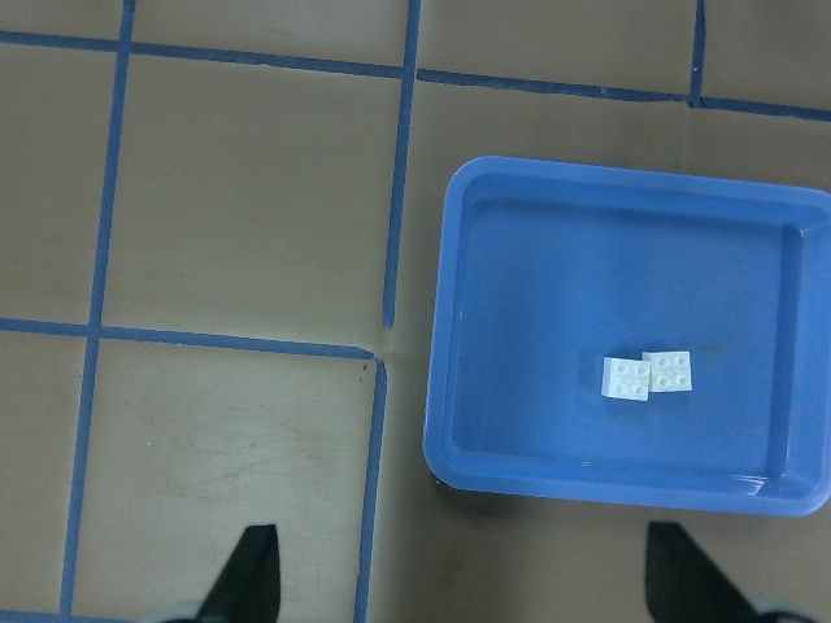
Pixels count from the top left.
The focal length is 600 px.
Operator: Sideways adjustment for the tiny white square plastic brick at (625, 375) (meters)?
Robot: 0.155 m to the right.
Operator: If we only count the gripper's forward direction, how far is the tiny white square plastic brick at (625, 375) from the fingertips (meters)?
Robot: 0.327 m.
